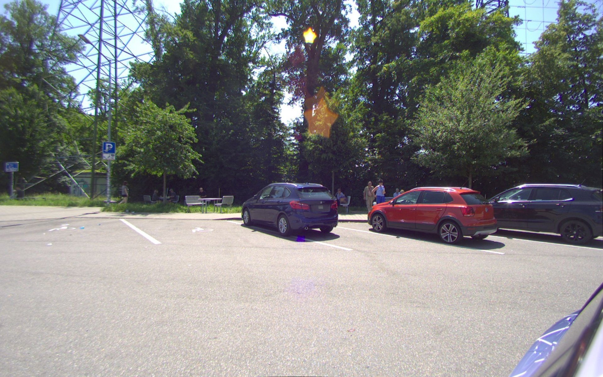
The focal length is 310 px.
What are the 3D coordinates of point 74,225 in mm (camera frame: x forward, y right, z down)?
(11325, -8079, 1417)

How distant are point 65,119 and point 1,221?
4492cm

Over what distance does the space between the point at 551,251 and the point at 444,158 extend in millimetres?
11395

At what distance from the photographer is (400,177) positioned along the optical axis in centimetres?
2475

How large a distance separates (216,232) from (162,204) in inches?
401

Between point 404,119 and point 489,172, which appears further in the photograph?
point 404,119

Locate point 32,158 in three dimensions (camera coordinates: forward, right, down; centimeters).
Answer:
(2742, -2330, -224)

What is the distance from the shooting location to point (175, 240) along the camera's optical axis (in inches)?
323

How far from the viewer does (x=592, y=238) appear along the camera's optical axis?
816 centimetres

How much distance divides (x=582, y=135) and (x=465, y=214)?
16.0m

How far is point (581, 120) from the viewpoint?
64.3ft

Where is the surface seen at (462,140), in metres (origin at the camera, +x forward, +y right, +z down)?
(16.18, 8.58, -2.20)

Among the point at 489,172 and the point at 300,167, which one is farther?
the point at 300,167

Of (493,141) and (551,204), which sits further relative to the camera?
(493,141)

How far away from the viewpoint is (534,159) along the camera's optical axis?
20304 mm

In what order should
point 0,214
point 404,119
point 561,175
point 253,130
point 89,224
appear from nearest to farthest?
point 89,224 → point 0,214 → point 561,175 → point 404,119 → point 253,130

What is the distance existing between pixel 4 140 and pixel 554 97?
42.7 meters

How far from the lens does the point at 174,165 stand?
713 inches

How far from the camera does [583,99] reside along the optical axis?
23104 mm

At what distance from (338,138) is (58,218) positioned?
13.9 meters

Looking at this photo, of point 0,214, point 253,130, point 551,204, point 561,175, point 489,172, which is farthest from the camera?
point 253,130

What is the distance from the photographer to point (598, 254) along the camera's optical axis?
6.85m

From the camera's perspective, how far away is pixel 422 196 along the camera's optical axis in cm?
915
